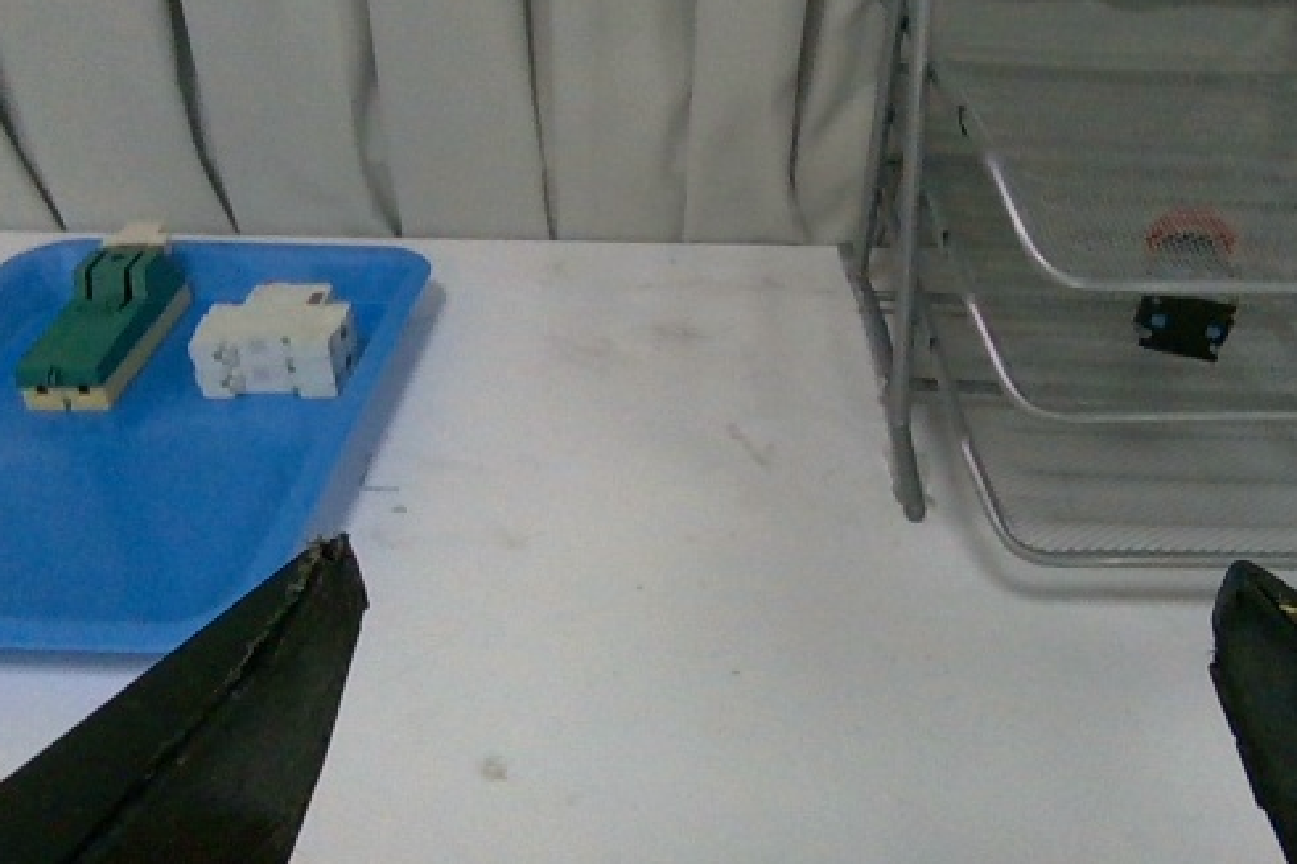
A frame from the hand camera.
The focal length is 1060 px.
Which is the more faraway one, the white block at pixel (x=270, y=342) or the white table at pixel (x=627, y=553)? the white block
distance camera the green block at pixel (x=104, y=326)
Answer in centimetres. 57.6 centimetres
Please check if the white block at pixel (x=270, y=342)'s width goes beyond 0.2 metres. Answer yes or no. no
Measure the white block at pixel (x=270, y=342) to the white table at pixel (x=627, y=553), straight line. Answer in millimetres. 229 millimetres
